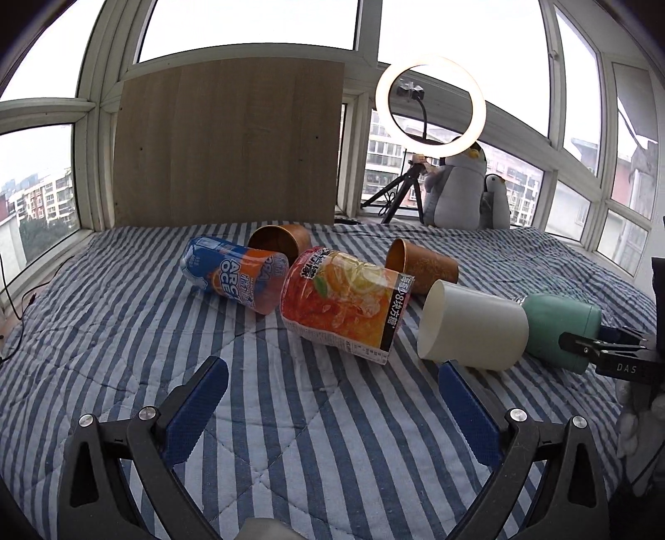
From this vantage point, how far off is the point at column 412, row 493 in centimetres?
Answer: About 11.1 cm.
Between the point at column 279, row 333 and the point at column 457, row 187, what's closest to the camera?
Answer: The point at column 279, row 333.
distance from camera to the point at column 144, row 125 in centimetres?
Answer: About 37.6 cm.
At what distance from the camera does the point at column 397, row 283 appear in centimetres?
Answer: About 18.7 cm.
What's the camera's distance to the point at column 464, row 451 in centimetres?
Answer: About 13.5 cm.
